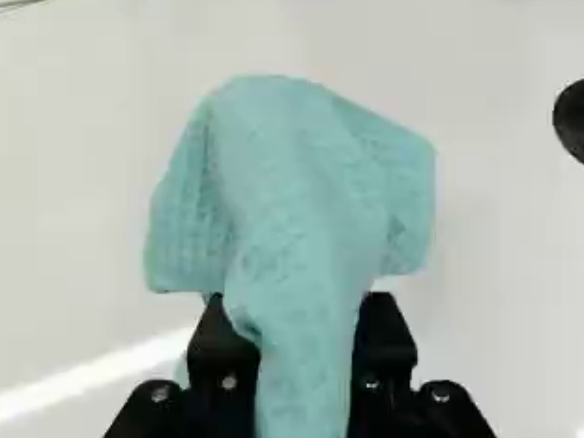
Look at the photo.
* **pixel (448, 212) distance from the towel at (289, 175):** 8.4 inches
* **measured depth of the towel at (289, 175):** 5.0 inches
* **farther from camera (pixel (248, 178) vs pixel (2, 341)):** Pixel (2, 341)
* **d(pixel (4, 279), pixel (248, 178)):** 10.8 inches
